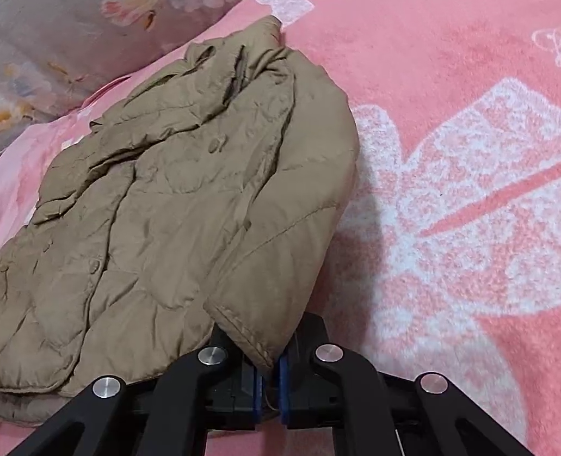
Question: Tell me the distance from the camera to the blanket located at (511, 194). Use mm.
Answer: The depth is 158 millimeters.

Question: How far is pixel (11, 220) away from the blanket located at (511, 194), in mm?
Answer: It comes to 919 millimeters.

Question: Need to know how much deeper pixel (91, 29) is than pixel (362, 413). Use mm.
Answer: Depth difference is 549 millimeters.

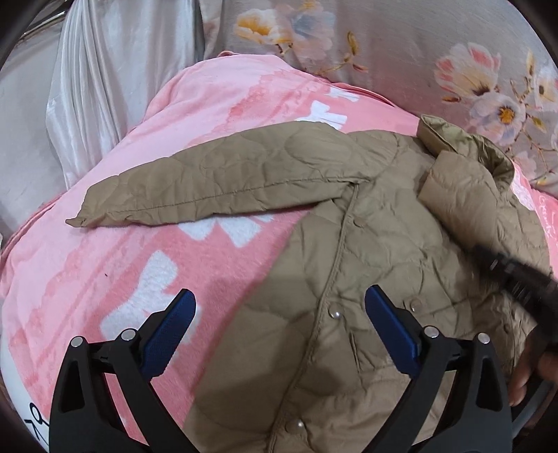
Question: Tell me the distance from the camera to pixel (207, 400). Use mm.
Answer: The depth is 109 millimeters.

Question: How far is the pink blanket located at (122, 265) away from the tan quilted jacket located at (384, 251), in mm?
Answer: It comes to 274 millimeters.

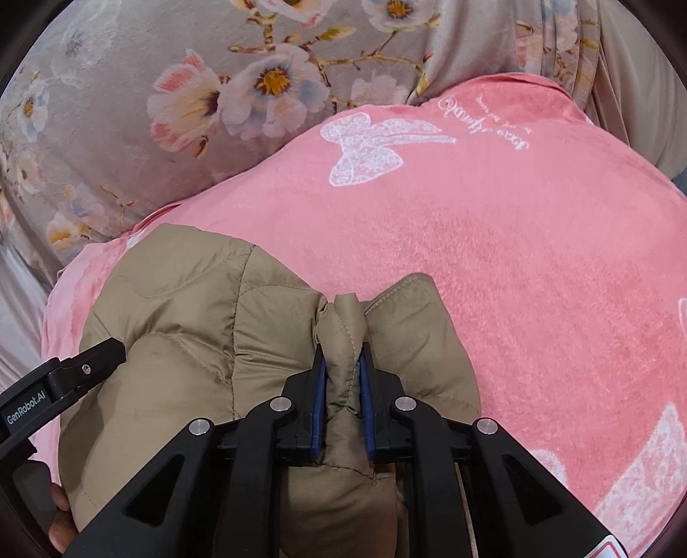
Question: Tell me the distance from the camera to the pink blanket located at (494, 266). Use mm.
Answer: The depth is 187 millimeters.

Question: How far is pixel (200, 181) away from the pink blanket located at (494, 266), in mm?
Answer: It comes to 618 millimeters.

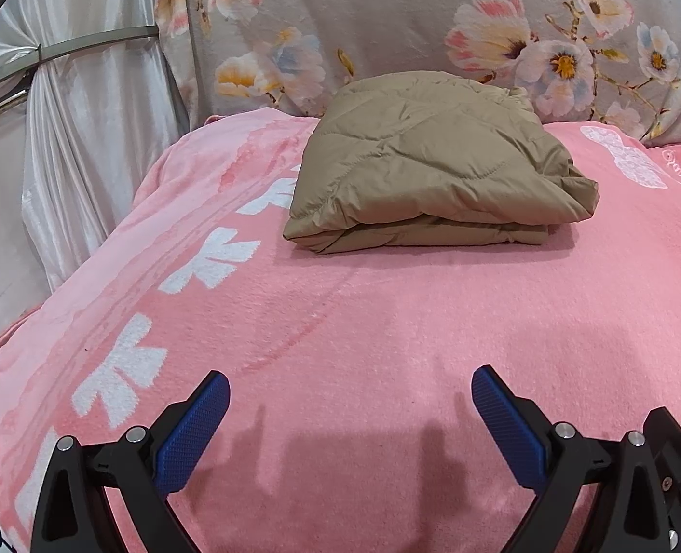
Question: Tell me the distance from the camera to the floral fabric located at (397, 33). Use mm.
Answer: The depth is 433 millimeters.

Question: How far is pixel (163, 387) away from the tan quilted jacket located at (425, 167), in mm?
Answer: It comes to 281 millimeters.

